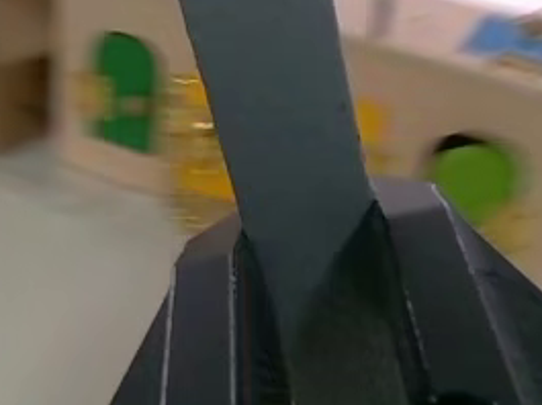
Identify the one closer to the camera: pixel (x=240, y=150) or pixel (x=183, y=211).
Pixel (x=240, y=150).
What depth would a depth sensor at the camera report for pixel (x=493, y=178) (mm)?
That's 415 millimetres.
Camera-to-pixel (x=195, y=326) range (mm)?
It's roughly 76 millimetres from the lens.
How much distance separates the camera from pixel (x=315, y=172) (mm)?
That's 88 millimetres.
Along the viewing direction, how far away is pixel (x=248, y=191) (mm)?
It's about 88 millimetres away.
